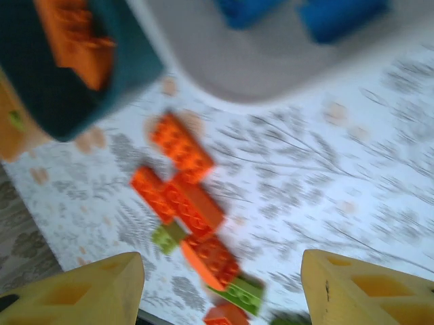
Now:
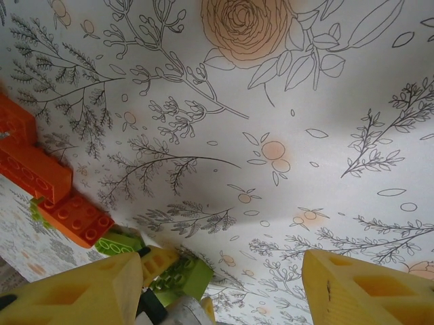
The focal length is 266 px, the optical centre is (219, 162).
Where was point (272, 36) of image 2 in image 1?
out of view
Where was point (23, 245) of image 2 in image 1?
[88, 242]
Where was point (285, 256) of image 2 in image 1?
out of view
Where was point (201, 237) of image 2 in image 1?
hidden
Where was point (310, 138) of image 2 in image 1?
out of view
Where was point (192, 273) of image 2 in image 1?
out of view
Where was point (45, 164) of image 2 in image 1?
[208, 207]
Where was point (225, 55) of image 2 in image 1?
out of view
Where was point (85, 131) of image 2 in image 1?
[275, 196]
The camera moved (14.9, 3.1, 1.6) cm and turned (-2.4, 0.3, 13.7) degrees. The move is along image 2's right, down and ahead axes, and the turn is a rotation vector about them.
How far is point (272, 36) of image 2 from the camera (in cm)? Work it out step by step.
Match in image 1: out of view, so can't triangulate
Depth by eye ≈ 10.8 cm
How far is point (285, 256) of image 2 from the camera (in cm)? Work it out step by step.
Match in image 1: out of view, so can't triangulate
Depth by eye ≈ 18.3 cm
